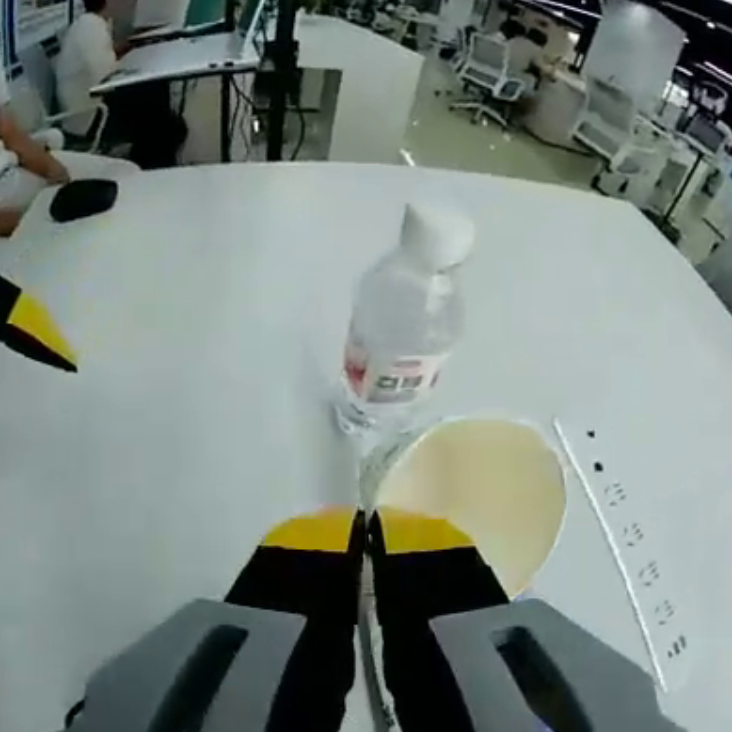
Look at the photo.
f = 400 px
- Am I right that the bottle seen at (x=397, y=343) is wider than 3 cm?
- yes
